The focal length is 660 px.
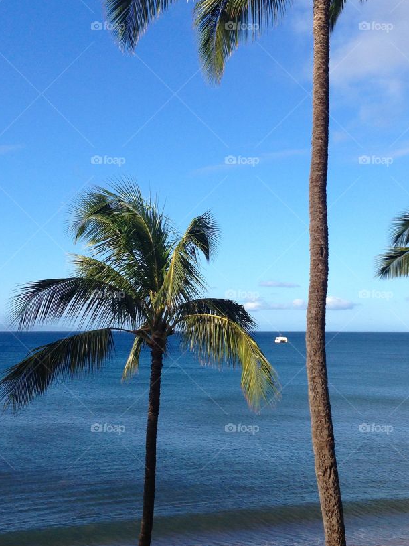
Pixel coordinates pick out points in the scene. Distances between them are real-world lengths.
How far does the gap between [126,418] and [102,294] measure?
164ft

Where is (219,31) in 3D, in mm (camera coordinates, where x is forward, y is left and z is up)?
(10392, -244, 3824)

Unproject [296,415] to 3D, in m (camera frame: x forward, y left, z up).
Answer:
(60.13, -8.32, -12.85)

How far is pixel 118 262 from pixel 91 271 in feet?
1.77

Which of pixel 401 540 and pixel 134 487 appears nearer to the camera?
pixel 401 540

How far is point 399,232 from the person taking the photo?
48.9ft

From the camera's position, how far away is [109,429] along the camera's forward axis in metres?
50.4

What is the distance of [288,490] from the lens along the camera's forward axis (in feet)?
110

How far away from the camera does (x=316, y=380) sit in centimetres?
833

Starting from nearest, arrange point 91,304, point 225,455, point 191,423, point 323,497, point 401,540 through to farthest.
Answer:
point 323,497 < point 91,304 < point 401,540 < point 225,455 < point 191,423

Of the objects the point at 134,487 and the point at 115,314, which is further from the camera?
the point at 134,487

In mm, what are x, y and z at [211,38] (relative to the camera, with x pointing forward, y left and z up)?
(10547, -108, 3760)

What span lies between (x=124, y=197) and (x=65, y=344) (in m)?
2.96

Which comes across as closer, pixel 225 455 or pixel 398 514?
pixel 398 514

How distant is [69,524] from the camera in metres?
27.6

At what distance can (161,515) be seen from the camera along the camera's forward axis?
29.2 meters

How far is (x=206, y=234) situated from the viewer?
12812 mm

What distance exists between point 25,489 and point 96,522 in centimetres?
683

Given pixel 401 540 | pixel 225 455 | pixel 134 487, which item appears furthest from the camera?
pixel 225 455

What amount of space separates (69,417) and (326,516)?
172 ft

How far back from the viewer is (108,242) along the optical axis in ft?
40.2

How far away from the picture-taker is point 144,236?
12333 millimetres

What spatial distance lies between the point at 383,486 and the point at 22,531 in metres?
18.7
